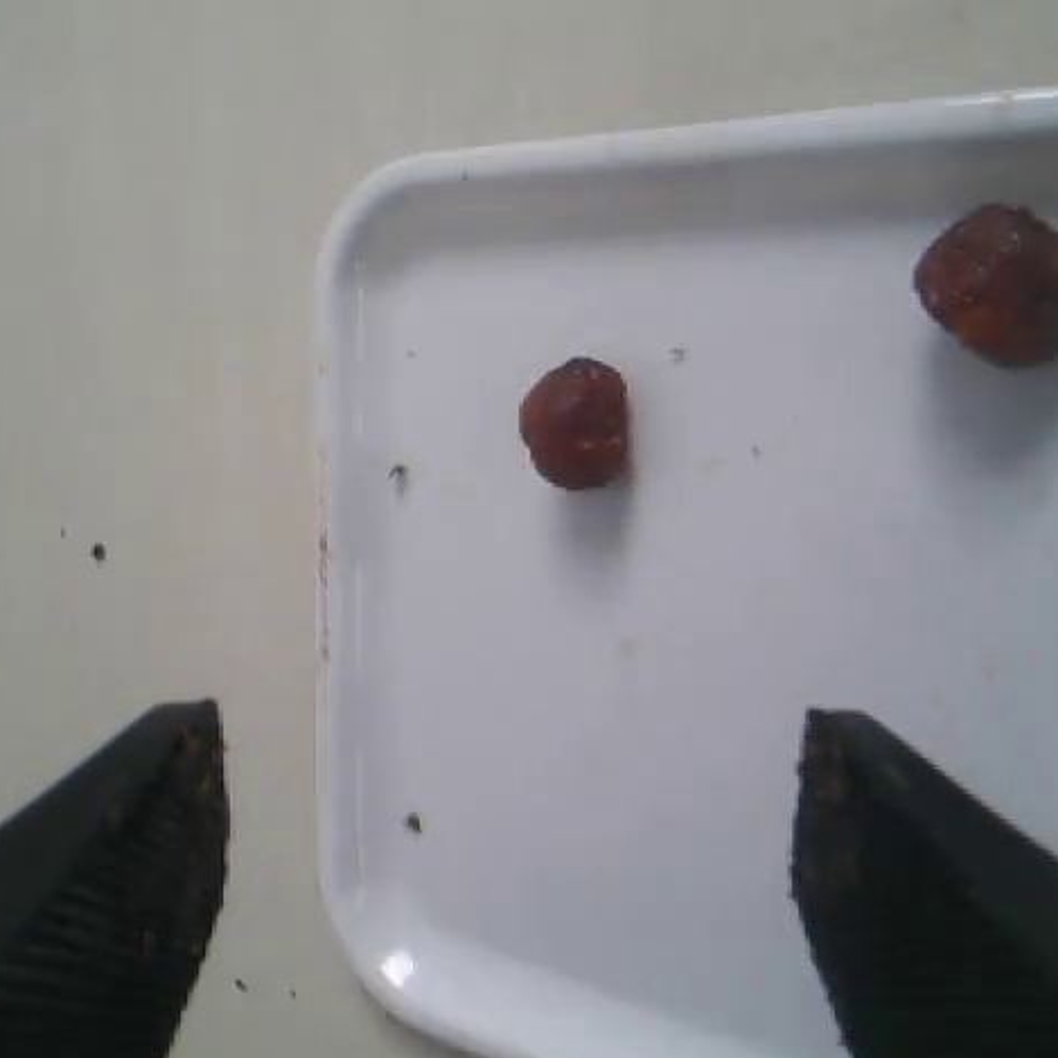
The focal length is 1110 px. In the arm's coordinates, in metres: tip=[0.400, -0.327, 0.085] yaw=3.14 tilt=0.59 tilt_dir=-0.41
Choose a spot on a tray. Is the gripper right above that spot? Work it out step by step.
Tray: at (930, 540)
Going straight down, the gripper lands at: (808, 601)
Error right in the image ≈ 0.021 m
Error up in the image ≈ 0.013 m
Image right, in the arm's axes = (cos(yaw), sin(yaw)) = (cos(3.14), sin(3.14)) = (-1.000, 0.002)
Image up, in the arm's axes = (-sin(yaw), cos(yaw)) = (-0.002, -1.000)
Move = error right × image right + error up × image up = 0.021 × (-1.000, 0.002) + 0.013 × (-0.002, -1.000) = (-0.021, -0.013) m
New position = tip + move = (0.400, -0.327) + (-0.021, -0.013) = (0.379, -0.340) m
Length of the move = √((-0.021)² + (-0.013)²) = 0.025 m
Lined up (within 0.02 m)? 0.025 ≥ 0.02, so no
